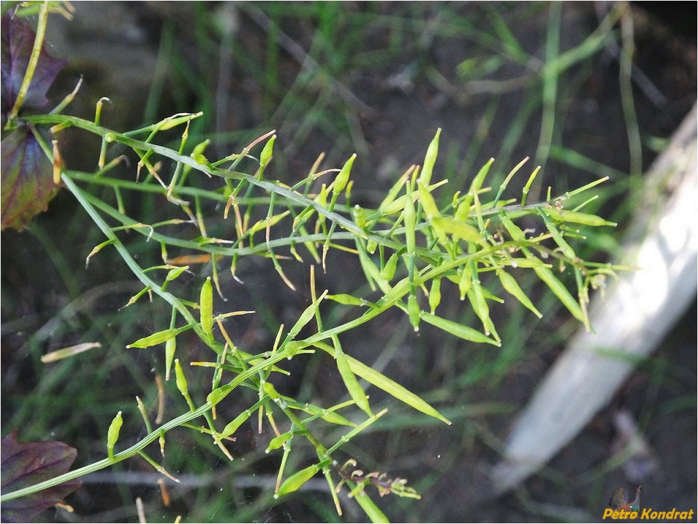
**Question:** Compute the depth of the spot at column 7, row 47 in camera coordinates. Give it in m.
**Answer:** ~0.31m

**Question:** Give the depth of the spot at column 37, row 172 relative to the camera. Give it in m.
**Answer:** ~0.31m

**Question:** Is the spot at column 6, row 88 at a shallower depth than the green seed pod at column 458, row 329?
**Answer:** nope

